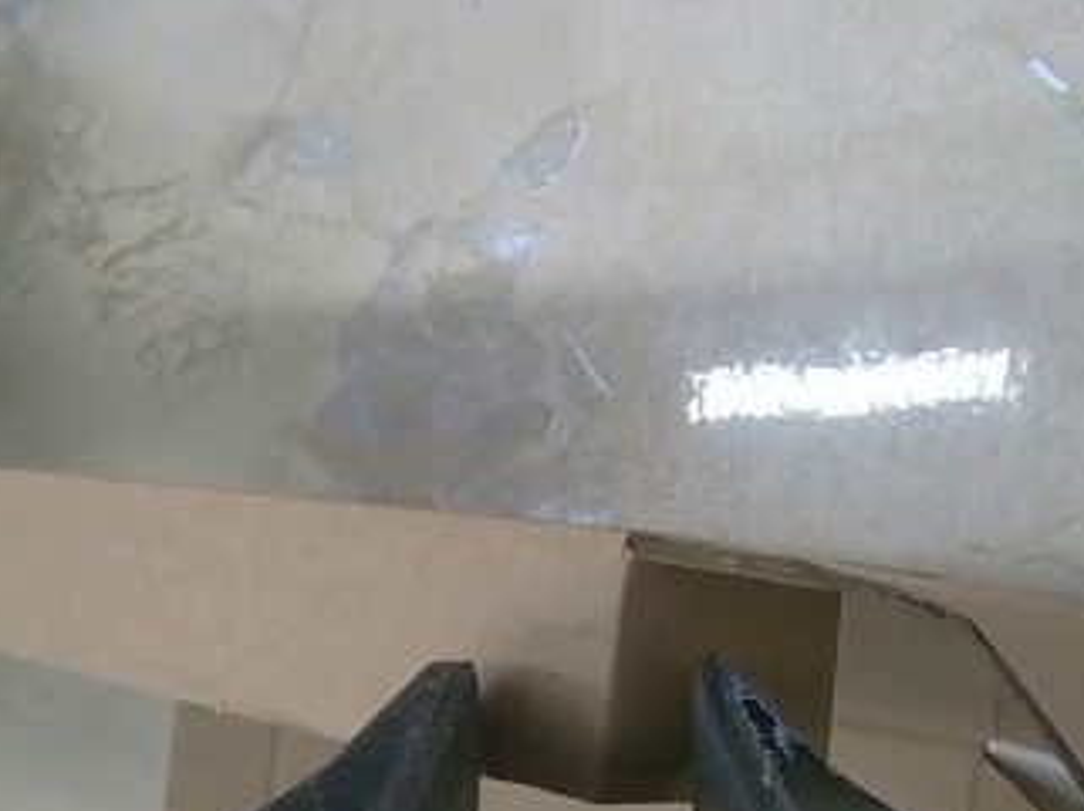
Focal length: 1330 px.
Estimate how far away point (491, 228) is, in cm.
31.9
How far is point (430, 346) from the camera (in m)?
0.33
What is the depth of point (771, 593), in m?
0.16
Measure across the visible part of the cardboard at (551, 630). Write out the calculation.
Actual size ≈ 2.8 cm
Opposite edges: (530, 780), (566, 530)
Size in pixels = √((566 − 530)² + (780 − 530)²) = 253 px
